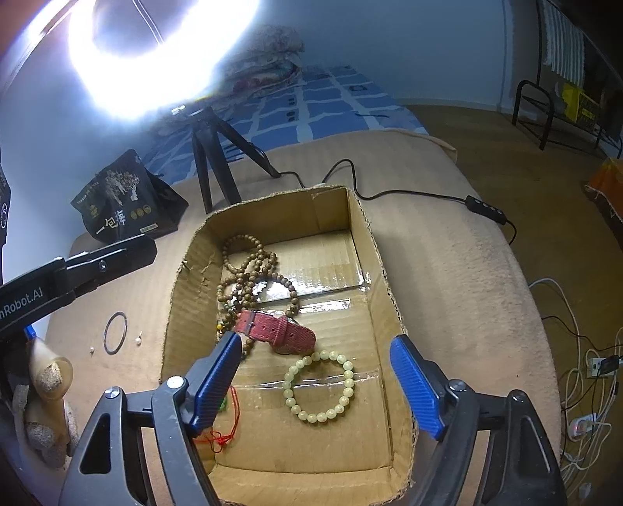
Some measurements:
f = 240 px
The cardboard box at (183, 280) sits 20.9cm from the camera.
A string stretched from the cardboard box at (183, 280) to the surface at (329, 431) would measure 18.8cm.
Ranking the surface at (389, 115) and the surface at (396, 163) by depth, the farther comes out as the surface at (389, 115).
As far as I can tell, the surface at (390, 113) is 46.6cm from the camera.
The range from the camera to the surface at (473, 99) is 108.3cm.
